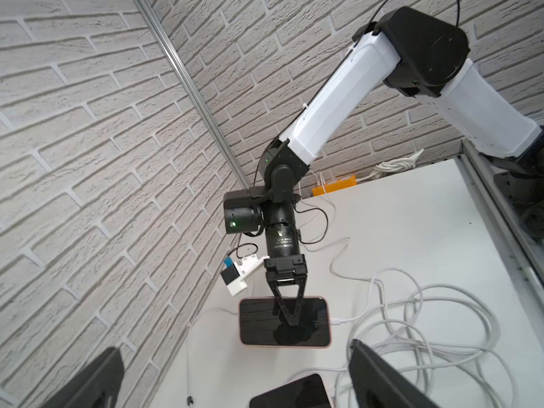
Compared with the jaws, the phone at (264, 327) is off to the right.
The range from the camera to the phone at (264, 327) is 40.3 centimeters.
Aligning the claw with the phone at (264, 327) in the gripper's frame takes 4.2 centimeters to the right and 24.8 centimeters down.
